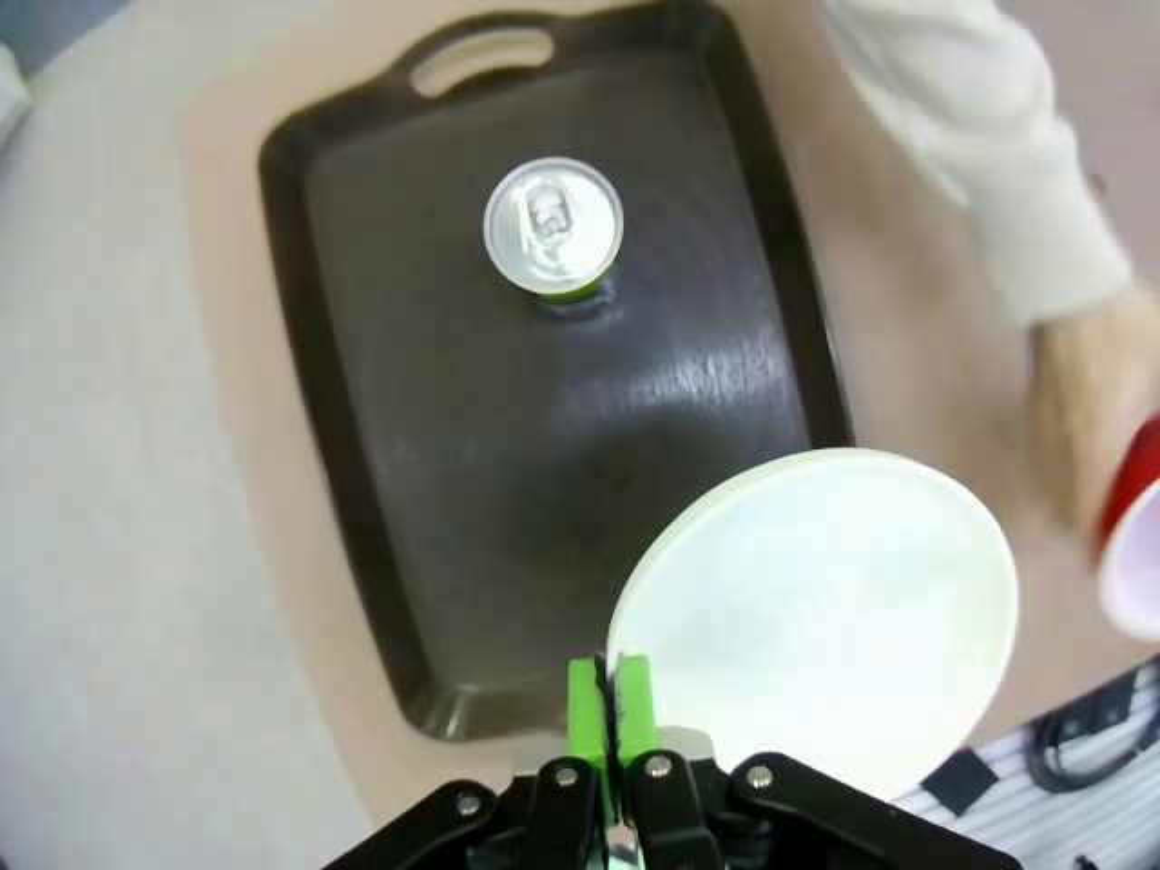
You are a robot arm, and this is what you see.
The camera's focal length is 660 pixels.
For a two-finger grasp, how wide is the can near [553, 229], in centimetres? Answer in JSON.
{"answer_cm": 5.1}
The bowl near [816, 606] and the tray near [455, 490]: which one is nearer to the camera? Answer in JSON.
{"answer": "bowl"}
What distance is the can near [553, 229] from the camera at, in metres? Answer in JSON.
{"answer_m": 0.233}
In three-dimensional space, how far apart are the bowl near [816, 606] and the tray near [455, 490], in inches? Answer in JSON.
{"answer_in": 9.8}
